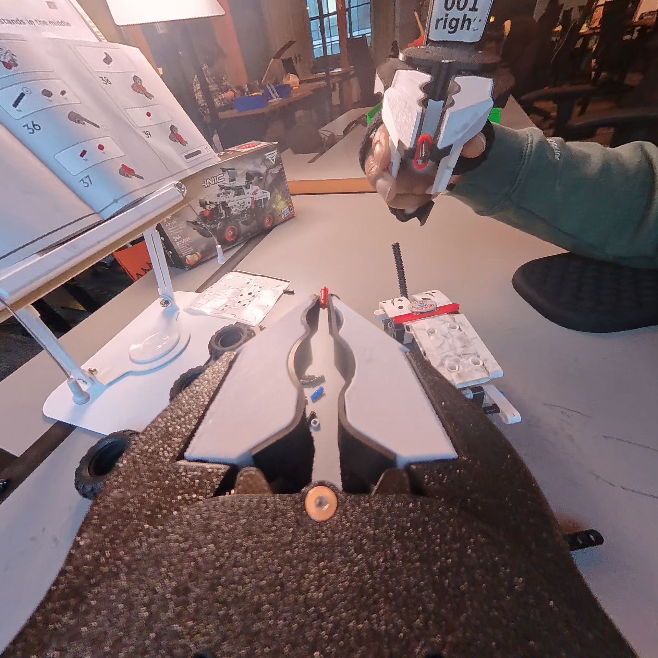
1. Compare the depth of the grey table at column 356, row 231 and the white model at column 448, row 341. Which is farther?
The grey table.
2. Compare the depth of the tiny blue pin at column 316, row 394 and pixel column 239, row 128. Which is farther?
Pixel column 239, row 128.
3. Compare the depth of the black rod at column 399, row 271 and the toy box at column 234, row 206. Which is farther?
The toy box.
